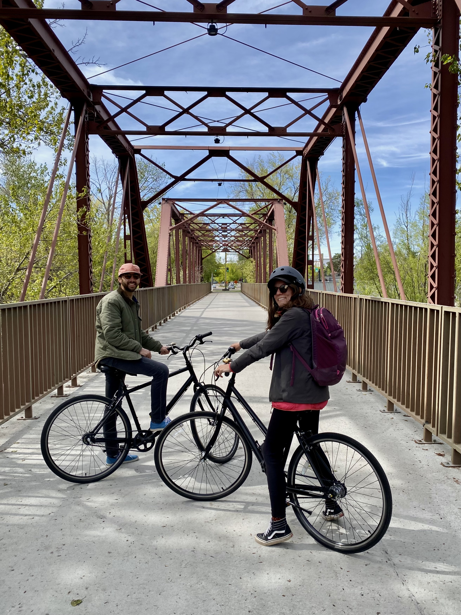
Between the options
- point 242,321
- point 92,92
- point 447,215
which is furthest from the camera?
point 242,321

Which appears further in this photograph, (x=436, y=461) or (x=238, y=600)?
(x=436, y=461)

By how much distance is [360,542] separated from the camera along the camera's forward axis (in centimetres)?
290

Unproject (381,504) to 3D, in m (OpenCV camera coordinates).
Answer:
(0.87, 1.13, 3.00)

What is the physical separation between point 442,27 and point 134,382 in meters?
6.45

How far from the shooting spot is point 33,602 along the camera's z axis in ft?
8.05

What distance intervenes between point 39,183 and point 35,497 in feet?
44.7

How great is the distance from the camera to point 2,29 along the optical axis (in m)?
9.14

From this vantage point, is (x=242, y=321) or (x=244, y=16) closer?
(x=244, y=16)

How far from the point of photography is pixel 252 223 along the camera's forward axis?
37812mm

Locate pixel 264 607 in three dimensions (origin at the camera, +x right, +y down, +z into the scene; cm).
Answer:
(16, 137, 239)

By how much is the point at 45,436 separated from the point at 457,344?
3.23 m

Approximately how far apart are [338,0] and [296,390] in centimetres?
656

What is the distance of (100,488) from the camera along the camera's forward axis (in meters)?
3.86

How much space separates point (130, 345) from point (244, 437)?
122cm

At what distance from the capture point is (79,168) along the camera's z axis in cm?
1121

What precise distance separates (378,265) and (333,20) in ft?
12.4

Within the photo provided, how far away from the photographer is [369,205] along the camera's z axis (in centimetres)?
3078

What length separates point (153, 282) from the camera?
1884 inches

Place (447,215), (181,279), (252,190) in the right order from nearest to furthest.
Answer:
(447,215) < (252,190) < (181,279)

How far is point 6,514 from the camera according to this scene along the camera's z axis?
3.45 m

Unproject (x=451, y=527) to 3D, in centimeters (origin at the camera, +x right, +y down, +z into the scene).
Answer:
(137, 136, 322)

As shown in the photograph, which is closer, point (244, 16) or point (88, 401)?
point (88, 401)
